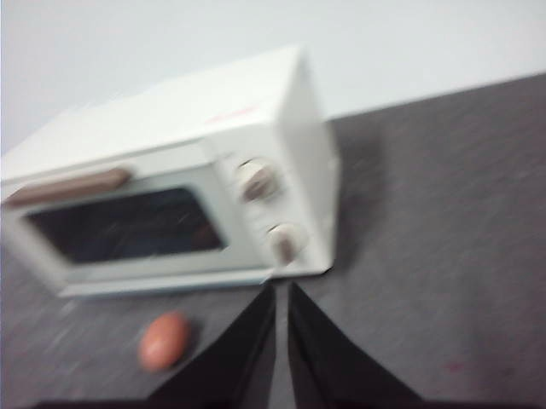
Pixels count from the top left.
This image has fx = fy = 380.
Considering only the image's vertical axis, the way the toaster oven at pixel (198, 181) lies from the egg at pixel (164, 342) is up.
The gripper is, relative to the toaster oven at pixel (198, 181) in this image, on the right.
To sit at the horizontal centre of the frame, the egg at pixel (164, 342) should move right.
